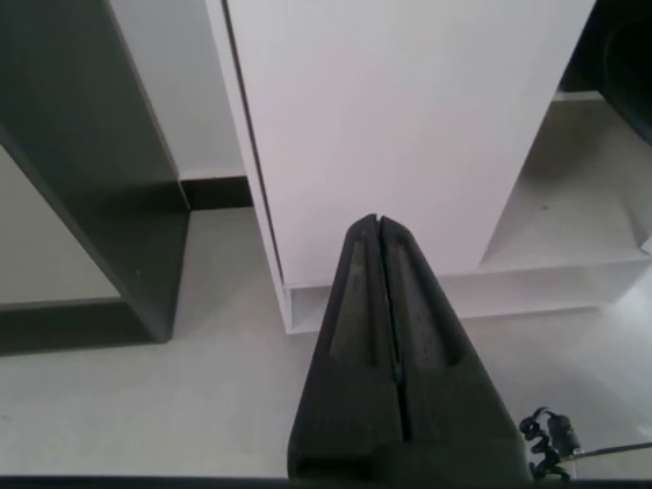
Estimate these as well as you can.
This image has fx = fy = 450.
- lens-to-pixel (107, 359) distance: 596mm.
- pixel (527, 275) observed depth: 615mm.
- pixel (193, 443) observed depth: 532mm.
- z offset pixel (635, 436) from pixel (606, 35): 119mm.
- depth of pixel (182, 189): 709mm.
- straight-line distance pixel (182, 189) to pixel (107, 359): 272mm.
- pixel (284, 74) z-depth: 310mm.
